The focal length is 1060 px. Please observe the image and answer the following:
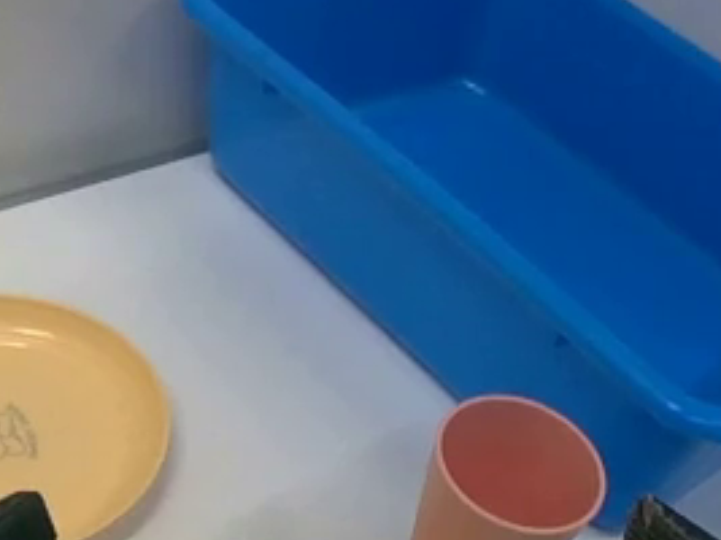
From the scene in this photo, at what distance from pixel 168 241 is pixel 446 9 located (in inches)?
14.09

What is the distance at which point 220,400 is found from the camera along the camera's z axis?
2.200 feet

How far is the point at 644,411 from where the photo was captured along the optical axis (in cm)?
57.0

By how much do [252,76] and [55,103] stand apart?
0.493 feet

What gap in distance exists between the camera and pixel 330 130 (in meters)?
0.686

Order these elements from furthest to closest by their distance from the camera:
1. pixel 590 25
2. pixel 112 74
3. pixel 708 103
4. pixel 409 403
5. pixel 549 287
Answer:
pixel 590 25
pixel 708 103
pixel 112 74
pixel 409 403
pixel 549 287

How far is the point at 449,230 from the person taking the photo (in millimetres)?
628

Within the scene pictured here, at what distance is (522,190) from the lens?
3.042 ft

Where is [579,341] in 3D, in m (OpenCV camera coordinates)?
(0.119, 0.039, 0.576)

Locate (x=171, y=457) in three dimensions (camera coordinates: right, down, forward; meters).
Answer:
(-0.113, 0.112, 0.627)

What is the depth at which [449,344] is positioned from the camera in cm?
69.4

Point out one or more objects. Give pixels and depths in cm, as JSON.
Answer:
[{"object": "bin", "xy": [617, 184], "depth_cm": 95.2}]

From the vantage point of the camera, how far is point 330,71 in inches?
35.84

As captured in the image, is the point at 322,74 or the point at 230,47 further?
the point at 322,74

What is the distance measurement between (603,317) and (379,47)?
1.010 feet

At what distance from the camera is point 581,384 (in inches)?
23.71

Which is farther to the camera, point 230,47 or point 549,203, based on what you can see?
point 549,203

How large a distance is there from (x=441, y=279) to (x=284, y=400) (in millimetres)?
127
